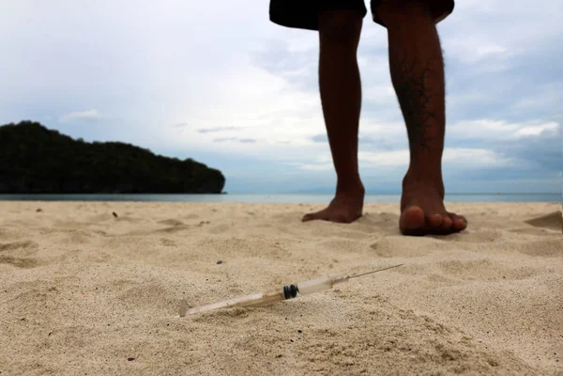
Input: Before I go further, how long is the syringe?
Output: 135 mm
